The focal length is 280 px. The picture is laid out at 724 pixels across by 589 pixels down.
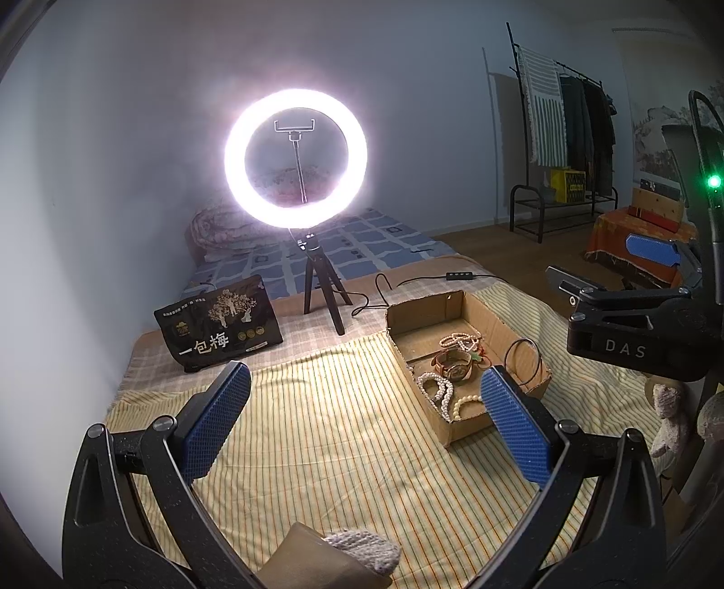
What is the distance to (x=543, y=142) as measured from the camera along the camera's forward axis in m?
1.531

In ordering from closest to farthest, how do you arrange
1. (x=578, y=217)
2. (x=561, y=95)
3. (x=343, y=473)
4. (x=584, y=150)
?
1. (x=343, y=473)
2. (x=561, y=95)
3. (x=584, y=150)
4. (x=578, y=217)

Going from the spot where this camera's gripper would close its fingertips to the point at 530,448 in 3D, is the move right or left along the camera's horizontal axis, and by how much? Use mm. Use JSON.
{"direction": "right", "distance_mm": 53}

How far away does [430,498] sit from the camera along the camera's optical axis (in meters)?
0.238

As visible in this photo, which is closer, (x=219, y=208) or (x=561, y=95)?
(x=219, y=208)

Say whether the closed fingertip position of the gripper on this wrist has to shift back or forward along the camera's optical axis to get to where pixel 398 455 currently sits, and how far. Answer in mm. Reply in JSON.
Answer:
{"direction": "forward", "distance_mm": 167}

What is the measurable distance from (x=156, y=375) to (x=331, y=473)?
1.472 feet

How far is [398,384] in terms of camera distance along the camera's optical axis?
1.338ft

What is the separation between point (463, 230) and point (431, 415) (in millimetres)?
2043

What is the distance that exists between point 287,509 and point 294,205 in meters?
0.476

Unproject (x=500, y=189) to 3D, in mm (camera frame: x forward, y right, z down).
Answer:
(2061, 1169, -817)

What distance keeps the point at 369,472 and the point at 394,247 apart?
0.826m

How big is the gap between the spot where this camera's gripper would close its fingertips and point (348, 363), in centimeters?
35.1

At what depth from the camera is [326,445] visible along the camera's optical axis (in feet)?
1.060

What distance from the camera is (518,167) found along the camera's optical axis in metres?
2.025

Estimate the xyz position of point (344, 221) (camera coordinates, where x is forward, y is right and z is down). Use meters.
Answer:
(1.483, -0.099, -0.348)

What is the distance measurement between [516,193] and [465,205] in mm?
449

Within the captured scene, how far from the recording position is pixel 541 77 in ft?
4.324

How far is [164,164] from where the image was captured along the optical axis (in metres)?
0.895

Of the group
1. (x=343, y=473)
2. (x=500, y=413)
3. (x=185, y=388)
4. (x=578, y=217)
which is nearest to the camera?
(x=500, y=413)

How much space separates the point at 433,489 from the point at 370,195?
1761 millimetres

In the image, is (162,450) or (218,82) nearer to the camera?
(162,450)

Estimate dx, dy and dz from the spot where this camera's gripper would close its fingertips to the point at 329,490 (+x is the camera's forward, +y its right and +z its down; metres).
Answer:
(0.133, -0.039, 0.206)

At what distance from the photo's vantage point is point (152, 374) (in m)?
0.466

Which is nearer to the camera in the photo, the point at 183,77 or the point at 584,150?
the point at 183,77

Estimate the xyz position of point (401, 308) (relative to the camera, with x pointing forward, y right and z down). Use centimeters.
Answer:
(49.9, 7.0, 4.1)

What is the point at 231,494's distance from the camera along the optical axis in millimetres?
250
